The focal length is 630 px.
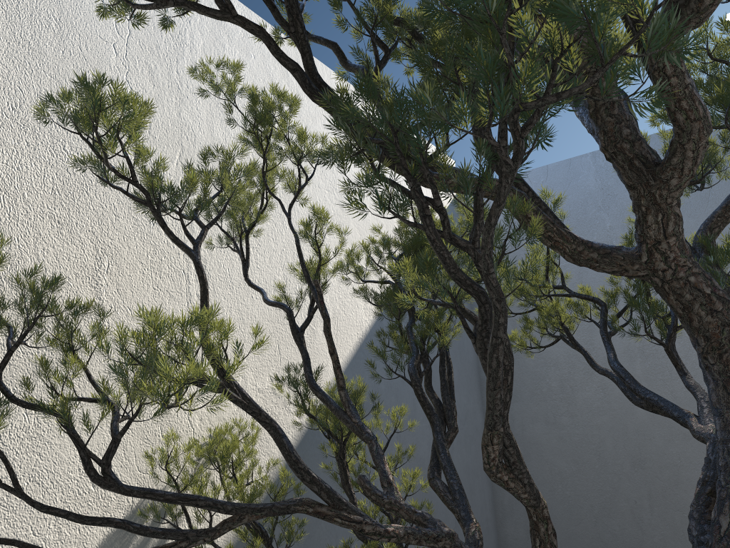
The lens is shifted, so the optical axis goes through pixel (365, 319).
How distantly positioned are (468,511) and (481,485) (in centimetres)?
282

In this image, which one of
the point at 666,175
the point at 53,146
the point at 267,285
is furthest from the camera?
the point at 267,285

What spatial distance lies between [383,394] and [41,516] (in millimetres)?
1972

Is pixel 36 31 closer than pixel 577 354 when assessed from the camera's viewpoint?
Yes

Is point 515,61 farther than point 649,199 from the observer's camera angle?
No

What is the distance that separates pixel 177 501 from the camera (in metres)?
1.35

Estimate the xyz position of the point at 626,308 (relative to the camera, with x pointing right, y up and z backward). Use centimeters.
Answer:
(87, 4, -209)

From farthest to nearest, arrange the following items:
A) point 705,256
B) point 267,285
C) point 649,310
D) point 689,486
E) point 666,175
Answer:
point 689,486 → point 267,285 → point 649,310 → point 705,256 → point 666,175

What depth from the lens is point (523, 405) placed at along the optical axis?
446 cm

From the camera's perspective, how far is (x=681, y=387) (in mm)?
3935

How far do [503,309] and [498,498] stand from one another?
380cm

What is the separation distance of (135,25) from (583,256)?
1.12 meters

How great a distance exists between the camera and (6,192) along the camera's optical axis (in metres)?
1.85

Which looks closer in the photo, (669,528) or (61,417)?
(61,417)

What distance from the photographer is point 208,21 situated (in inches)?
107

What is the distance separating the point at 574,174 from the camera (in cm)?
443

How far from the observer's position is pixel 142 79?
236 cm

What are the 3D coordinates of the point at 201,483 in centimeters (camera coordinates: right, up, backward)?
(-49, -49, -190)

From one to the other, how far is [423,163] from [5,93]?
5.01 ft

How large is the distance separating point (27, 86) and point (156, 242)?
24.6 inches

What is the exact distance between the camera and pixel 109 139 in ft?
4.11

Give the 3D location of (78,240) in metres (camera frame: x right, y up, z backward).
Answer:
(-0.92, 0.26, -2.02)

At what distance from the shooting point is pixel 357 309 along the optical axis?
11.1 ft
